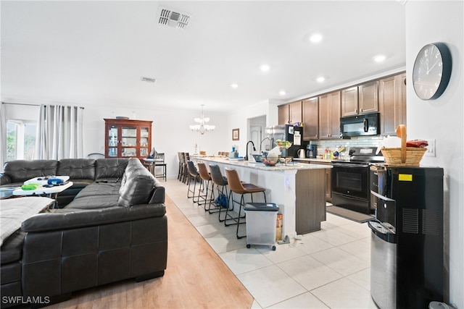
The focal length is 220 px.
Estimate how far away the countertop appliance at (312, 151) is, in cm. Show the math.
Edges: (311, 144), (311, 158)
True span ≈ 36.8 cm
Apparent span = 158 - 144 = 14 px
Depth = focal length × true span / apparent span = 220 × 36.8 / 14 = 578.3 cm
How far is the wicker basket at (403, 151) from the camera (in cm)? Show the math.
Edges: (405, 126), (383, 156)
True span ≈ 25.3 cm
Apparent span = √((405 - 383)² + (156 - 126)²) = 37 px
Depth = focal length × true span / apparent span = 220 × 25.3 / 37 = 150.4 cm
